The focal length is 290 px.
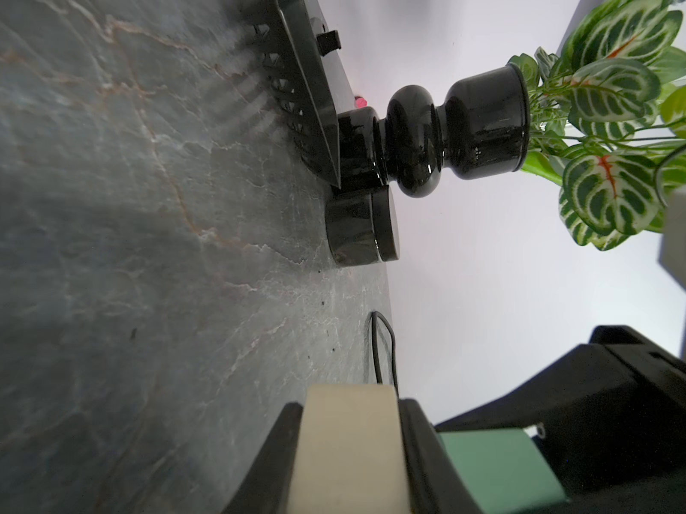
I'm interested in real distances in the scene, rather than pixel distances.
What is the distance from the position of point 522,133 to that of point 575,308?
513mm

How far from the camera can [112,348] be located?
7.8cm

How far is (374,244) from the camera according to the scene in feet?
0.84

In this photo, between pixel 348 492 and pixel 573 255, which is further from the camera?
pixel 573 255

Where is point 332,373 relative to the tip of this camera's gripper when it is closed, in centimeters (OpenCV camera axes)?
(-0.8, 3.7, 13.5)

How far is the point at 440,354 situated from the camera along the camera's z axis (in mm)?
634

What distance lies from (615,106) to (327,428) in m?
0.32

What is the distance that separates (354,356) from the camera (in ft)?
0.97

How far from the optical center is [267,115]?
0.585 ft

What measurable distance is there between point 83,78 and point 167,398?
90mm

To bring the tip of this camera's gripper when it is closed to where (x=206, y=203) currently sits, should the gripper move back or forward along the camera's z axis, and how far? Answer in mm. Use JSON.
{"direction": "forward", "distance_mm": 23}

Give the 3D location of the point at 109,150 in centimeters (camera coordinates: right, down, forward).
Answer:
(-6.8, -2.9, 8.3)

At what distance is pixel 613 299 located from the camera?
22.69 inches

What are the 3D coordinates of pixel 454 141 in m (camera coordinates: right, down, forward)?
(0.102, -0.099, 0.264)

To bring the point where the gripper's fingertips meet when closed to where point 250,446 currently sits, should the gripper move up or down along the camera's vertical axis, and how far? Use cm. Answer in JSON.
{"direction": "down", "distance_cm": 2.7}

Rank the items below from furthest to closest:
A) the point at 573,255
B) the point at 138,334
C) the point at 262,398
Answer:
the point at 573,255 → the point at 262,398 → the point at 138,334

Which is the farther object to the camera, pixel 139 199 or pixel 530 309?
pixel 530 309

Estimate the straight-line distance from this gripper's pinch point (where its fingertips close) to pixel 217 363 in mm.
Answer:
53

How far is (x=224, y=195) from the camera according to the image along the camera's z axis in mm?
130

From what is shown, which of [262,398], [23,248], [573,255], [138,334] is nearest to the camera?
[23,248]

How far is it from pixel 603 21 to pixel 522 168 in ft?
0.36

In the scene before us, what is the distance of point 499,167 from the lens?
0.875ft

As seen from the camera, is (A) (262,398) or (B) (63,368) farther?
(A) (262,398)

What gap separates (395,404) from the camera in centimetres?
8.2

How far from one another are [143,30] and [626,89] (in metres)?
0.32

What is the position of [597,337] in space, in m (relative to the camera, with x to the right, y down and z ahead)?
(0.102, 0.030, 0.116)

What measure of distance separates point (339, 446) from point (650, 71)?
0.31 meters
